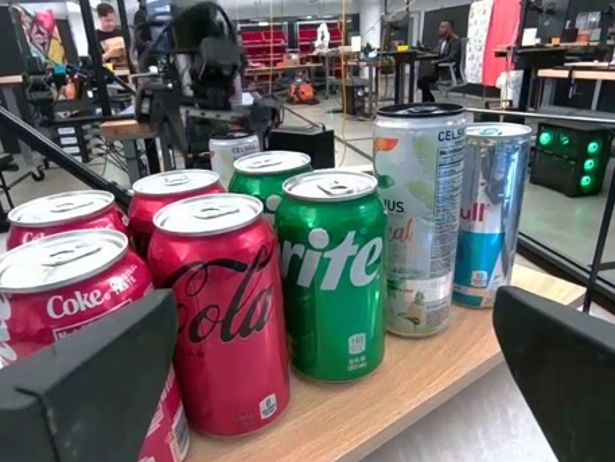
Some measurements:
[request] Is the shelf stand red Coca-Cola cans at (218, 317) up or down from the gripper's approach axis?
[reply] down
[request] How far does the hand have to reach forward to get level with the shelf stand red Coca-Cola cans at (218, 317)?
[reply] 9 cm
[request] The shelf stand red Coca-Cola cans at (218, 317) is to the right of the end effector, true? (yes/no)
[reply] no
